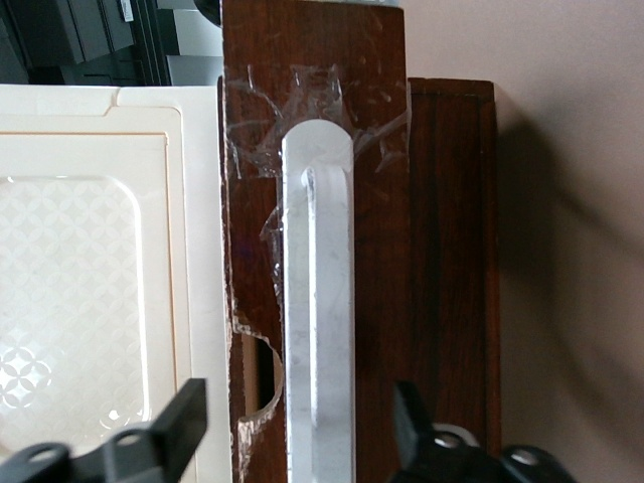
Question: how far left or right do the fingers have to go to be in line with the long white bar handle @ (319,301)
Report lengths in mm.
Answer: right: 10 millimeters

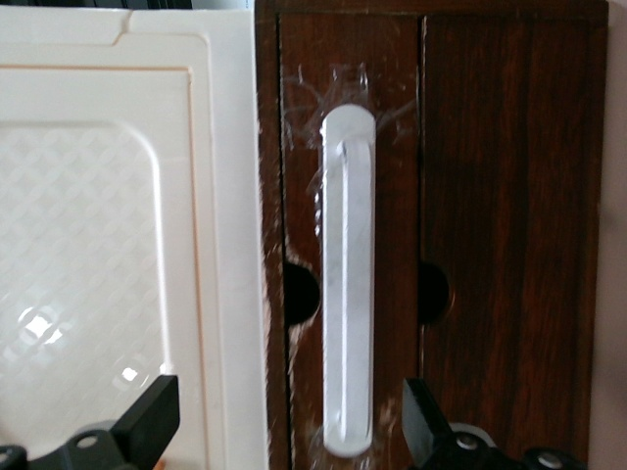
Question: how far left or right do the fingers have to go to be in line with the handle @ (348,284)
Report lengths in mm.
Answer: right: 31 millimeters

